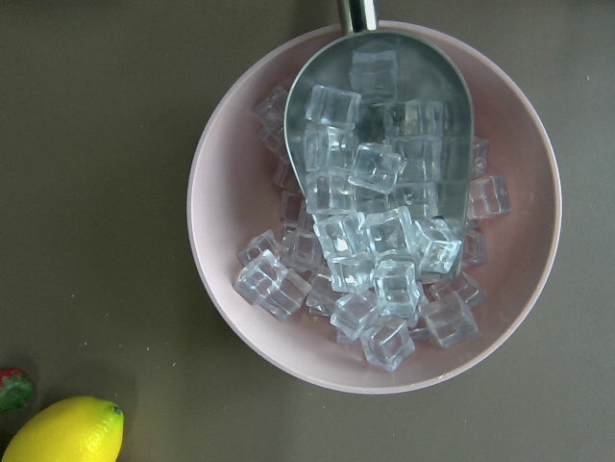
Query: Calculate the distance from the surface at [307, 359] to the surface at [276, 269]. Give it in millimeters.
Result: ~57 millimeters
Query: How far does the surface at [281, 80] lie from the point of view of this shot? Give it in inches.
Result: ~10.4 inches
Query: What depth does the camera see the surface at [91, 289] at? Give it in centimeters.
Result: ~35.5 centimeters
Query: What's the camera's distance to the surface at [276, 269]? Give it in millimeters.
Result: ~278 millimeters
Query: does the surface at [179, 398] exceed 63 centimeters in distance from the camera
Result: No
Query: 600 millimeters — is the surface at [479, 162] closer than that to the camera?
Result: Yes
